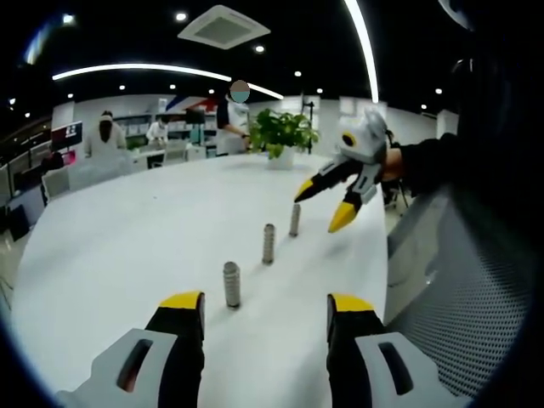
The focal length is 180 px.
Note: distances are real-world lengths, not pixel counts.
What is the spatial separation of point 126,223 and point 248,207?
0.981ft

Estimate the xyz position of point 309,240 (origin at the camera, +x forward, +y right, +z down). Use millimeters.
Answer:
(309, 68, 52)

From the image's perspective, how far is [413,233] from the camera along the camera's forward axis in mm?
241

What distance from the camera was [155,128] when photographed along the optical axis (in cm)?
282.0

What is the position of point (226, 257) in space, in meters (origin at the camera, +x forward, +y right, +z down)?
(0.252, -0.065, 0.068)

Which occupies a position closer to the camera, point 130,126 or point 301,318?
point 301,318

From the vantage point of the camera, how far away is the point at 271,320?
0.522 feet

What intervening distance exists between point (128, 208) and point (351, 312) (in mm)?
531

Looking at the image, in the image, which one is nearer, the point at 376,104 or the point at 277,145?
the point at 277,145

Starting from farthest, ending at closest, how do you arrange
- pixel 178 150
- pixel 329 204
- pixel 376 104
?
pixel 376 104 → pixel 178 150 → pixel 329 204

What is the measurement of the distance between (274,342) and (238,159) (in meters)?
1.265

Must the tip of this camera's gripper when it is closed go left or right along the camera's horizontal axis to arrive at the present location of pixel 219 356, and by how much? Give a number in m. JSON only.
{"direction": "left", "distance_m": 0.048}

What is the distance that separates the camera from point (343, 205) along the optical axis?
247mm

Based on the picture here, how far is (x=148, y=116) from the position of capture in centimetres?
308.1

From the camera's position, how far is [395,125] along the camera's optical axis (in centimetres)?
301.2

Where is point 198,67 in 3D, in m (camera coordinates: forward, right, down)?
(2.809, -1.603, -3.158)

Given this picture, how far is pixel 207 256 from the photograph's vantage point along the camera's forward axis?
0.249 metres

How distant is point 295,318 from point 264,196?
1.259ft

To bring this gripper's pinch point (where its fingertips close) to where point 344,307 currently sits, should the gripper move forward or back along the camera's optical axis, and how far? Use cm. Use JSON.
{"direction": "back", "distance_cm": 2.8}

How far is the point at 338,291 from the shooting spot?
0.649ft

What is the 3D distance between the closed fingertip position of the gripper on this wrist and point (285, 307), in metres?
0.077

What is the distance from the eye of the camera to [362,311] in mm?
80

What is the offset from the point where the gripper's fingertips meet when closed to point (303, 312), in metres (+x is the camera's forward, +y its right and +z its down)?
(0.054, 0.032, 0.051)

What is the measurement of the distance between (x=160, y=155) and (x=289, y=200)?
8.951 ft

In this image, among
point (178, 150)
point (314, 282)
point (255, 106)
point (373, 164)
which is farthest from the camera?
point (255, 106)

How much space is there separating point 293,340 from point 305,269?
11.0cm

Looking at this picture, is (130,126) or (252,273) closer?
(252,273)
